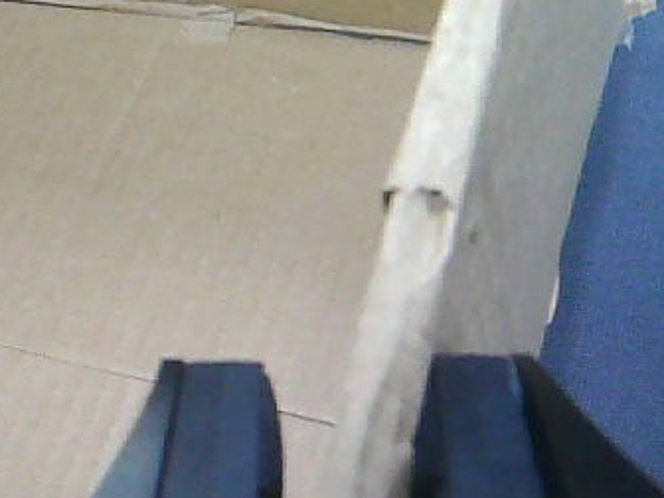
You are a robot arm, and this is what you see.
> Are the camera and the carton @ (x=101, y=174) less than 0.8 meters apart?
Yep.
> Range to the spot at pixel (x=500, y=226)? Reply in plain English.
The spot at pixel (x=500, y=226) lies at roughly 0.143 meters from the camera.
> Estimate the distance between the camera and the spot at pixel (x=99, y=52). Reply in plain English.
From the viewpoint of this photo, the spot at pixel (x=99, y=52) is 0.388 meters away.
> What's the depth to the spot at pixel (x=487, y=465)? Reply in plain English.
Relative to the camera, the spot at pixel (x=487, y=465) sits at a depth of 0.090 meters.
